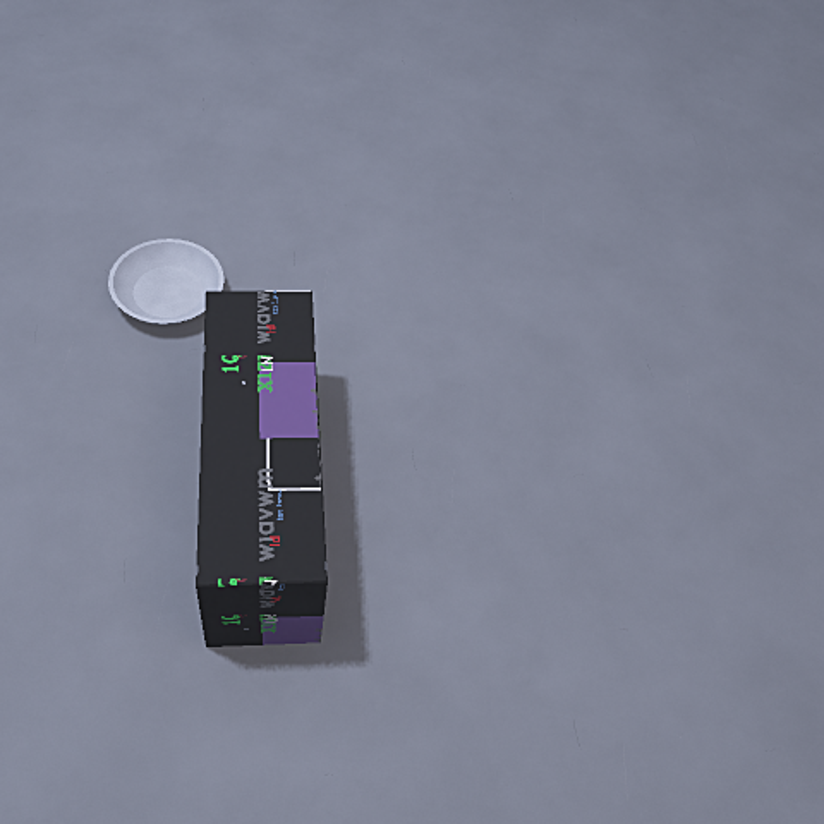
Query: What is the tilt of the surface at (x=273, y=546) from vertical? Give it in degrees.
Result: 90
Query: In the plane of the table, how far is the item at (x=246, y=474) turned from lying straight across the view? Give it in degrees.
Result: 84
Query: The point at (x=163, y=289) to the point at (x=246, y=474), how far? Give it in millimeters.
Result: 215
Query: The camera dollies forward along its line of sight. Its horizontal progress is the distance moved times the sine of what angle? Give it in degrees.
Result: 35
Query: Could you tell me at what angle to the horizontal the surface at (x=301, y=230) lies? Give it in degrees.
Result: 0
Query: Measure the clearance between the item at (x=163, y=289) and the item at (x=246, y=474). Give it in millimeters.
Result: 36
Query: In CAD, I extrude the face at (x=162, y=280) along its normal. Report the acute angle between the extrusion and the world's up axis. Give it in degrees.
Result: 0
